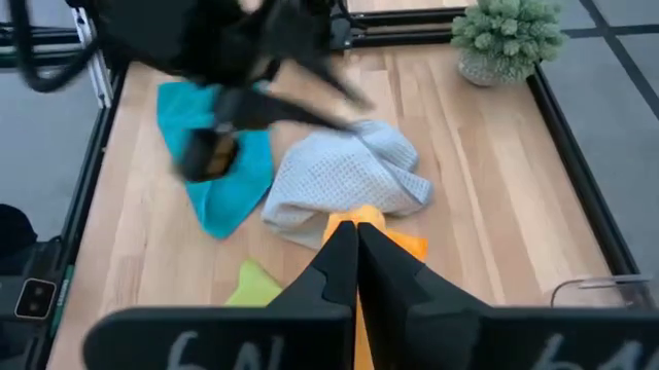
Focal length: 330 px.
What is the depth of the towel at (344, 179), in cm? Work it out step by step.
True size ≈ 23.7 cm
Edge pixels: (264, 210), (416, 152)
Size in pixels = √((416 − 264)² + (210 − 152)²) = 163 px
Depth = focal length × true size ÷ size in pixels = 330 × 23.7 ÷ 163 = 48.0 cm
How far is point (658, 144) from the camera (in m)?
1.495
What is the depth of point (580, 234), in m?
0.447
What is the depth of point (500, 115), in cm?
54.2
